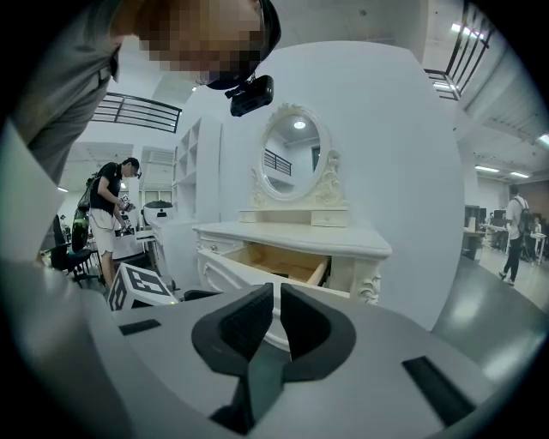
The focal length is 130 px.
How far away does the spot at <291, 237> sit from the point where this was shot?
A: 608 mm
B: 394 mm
B: 394 mm
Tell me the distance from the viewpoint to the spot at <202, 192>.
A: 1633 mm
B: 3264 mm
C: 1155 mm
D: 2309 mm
C: 1155 mm
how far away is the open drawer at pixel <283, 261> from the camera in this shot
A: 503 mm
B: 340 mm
A: 503 mm
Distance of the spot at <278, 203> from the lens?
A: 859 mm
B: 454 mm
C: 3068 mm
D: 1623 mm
A: 859 mm
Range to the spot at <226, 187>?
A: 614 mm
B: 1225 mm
B: 1225 mm
